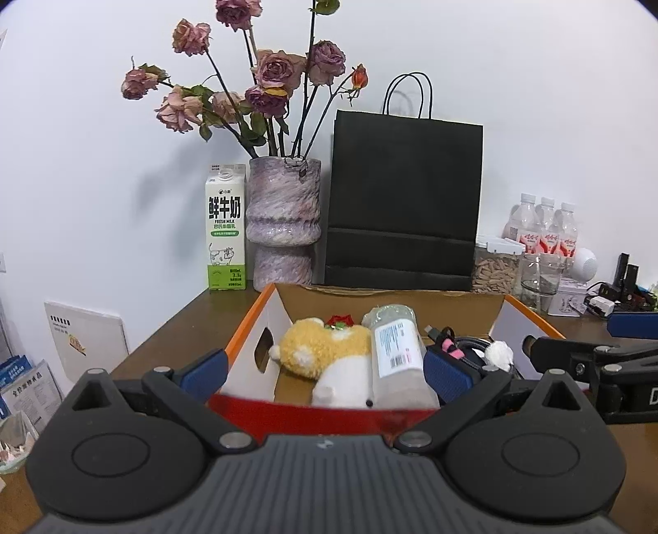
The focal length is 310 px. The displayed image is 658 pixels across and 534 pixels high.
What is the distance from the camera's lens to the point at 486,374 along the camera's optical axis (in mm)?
94

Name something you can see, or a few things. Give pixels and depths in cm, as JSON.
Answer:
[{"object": "open cardboard box", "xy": [243, 333], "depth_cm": 25.8}, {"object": "labelled wipes pack", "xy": [397, 349], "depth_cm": 23.6}, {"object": "black paper bag", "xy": [403, 206], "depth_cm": 48.7}, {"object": "milk carton", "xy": [225, 230], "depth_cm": 53.4}, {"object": "yellow-and-white plush toy", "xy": [325, 349], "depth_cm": 28.4}]

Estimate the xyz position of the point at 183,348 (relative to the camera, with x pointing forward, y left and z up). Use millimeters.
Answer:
(357, 184, -94)

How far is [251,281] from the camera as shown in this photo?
1.994ft

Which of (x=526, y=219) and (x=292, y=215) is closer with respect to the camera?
(x=292, y=215)

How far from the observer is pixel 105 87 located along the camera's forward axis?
1.800ft

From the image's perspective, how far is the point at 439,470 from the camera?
49mm

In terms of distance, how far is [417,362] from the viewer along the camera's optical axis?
22.1 cm

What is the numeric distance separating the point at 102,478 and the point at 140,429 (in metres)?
0.018

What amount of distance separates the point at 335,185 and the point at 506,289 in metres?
0.372

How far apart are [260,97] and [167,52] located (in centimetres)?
45.1

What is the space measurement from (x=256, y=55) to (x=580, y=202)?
0.754 metres

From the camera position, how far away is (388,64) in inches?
19.93

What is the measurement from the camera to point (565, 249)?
0.531 metres

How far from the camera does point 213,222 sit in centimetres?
52.6

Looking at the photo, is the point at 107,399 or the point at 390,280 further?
the point at 390,280

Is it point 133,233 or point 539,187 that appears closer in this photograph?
point 539,187

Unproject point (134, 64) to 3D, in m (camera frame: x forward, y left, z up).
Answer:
(0.531, 0.493, 0.541)
